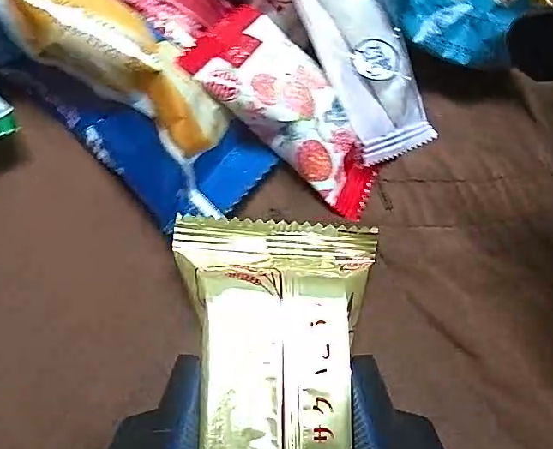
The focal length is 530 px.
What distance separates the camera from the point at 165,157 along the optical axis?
18.0 centimetres

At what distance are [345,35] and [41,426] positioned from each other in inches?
7.63

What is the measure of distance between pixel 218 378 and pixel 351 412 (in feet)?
0.10

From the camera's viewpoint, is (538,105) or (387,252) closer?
(387,252)

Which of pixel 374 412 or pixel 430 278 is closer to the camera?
pixel 374 412

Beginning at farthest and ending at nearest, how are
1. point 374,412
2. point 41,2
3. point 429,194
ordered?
1. point 429,194
2. point 41,2
3. point 374,412

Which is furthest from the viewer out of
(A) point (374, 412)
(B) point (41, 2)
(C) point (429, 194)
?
(C) point (429, 194)

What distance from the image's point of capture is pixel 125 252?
18.8 cm

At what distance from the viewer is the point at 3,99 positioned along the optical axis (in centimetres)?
20.0

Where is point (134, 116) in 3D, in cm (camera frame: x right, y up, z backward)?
(-5.1, 3.9, -18.5)

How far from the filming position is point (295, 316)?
0.12 metres

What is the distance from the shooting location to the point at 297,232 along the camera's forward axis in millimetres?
130

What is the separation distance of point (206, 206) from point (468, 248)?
0.11 meters

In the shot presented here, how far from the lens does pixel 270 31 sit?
0.21 metres

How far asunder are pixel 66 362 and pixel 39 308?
0.02 metres

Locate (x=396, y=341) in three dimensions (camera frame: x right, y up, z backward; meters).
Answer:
(0.044, -0.042, -0.188)

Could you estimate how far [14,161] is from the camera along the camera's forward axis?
195 millimetres

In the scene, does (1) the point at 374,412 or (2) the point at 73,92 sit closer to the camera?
(1) the point at 374,412

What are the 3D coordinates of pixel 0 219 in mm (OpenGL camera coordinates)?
(-105, 3, -184)

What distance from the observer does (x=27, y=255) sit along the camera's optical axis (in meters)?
0.18

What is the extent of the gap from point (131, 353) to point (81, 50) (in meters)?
0.11

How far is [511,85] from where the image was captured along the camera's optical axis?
277mm

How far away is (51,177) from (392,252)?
13.7cm
